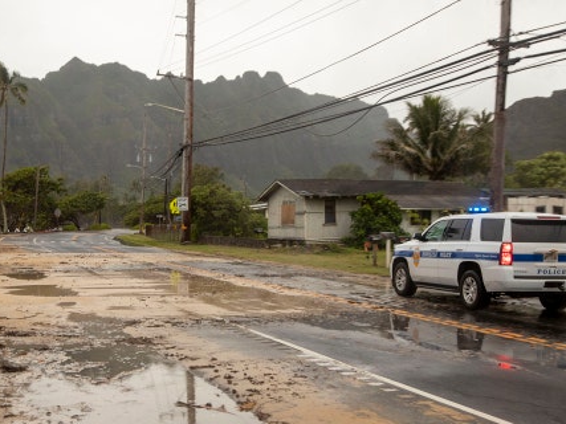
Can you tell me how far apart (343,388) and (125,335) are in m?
4.03

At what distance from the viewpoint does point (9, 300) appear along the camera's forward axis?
13.1m

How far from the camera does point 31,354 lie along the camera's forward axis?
314 inches

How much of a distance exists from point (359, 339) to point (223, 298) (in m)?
5.26

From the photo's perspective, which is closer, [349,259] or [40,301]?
[40,301]

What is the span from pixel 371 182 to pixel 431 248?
28.6 m

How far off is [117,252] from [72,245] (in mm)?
8216

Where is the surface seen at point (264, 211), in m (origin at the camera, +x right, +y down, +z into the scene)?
(-1.65, -0.05, 58.21)

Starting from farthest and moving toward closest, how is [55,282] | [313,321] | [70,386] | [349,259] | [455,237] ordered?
[349,259] → [55,282] → [455,237] → [313,321] → [70,386]

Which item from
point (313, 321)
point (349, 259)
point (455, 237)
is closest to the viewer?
point (313, 321)

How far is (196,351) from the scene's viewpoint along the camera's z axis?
830cm

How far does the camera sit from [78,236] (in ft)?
192

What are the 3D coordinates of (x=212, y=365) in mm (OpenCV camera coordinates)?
(-803, 1748, 7532)

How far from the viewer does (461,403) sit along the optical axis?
6.11m

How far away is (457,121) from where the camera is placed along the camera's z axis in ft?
171

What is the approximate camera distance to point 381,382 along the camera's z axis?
6870mm

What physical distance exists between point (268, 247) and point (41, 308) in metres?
25.3

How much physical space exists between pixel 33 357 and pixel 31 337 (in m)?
1.40

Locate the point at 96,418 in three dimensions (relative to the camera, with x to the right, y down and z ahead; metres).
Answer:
(-1.56, 1.72, 5.47)

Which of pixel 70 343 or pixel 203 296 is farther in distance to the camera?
pixel 203 296

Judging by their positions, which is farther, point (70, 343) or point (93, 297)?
point (93, 297)

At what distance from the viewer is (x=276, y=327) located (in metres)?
10.3

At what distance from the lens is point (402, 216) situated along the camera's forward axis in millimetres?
38288
